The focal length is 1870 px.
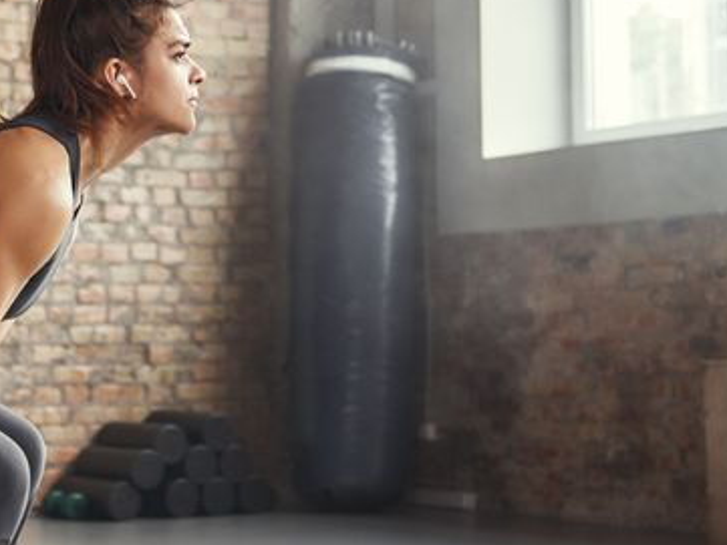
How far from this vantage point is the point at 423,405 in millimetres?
8994

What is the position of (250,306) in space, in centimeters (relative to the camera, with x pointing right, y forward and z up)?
(-55, 912, -17)

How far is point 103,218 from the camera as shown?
28.4 ft

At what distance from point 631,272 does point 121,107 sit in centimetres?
538

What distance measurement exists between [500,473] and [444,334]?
2.38 ft

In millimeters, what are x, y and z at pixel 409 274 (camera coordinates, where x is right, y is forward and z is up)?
(205, 8661, -10)

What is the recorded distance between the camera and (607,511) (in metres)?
8.00

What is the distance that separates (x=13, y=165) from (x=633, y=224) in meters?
5.56

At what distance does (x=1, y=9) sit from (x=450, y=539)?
3.18 metres

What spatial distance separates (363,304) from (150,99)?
228 inches

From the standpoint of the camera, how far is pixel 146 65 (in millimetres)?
2707

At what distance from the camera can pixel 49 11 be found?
2.73 m

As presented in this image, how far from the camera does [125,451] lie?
326 inches

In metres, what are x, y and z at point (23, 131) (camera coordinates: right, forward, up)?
(-0.48, 2.60, 0.20)

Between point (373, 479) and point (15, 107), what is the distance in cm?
239

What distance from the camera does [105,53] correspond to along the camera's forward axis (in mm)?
2683

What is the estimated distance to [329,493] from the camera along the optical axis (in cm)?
852

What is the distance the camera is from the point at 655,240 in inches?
306
